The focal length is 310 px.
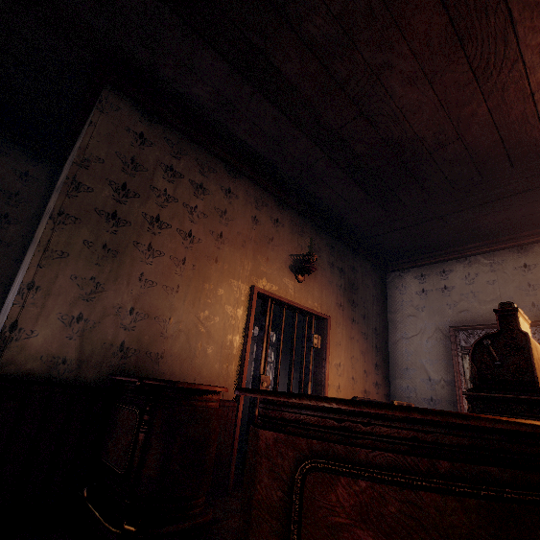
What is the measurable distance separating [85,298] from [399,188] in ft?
13.7

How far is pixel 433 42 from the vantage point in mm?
2714

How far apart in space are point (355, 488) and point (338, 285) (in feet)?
14.5

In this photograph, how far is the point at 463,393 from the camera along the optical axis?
1.65 metres

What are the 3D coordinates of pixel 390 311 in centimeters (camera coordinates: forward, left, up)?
(646, -253, -87)

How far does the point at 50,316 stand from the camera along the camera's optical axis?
7.89 feet

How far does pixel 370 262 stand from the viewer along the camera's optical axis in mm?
6392

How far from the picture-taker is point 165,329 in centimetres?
304

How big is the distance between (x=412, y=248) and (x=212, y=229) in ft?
13.9

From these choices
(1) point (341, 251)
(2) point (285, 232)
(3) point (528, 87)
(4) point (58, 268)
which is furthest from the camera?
(1) point (341, 251)

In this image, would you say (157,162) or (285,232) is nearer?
(157,162)

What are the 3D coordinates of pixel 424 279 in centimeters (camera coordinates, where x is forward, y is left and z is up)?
(619, -309, -19)

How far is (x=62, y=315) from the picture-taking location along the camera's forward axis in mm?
2467

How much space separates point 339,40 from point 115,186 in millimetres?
2457

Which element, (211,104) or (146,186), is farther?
(211,104)

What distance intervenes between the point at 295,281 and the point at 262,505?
3506mm

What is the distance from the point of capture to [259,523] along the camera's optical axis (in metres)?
1.20

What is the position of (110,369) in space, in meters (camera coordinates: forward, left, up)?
(2.63, 1.38, -0.87)

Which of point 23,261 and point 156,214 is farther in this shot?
point 23,261

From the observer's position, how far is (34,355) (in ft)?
7.50

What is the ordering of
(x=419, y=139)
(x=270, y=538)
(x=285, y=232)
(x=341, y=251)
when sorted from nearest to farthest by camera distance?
(x=270, y=538) < (x=419, y=139) < (x=285, y=232) < (x=341, y=251)

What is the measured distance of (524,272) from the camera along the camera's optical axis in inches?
199

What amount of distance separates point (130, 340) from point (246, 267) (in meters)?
1.67
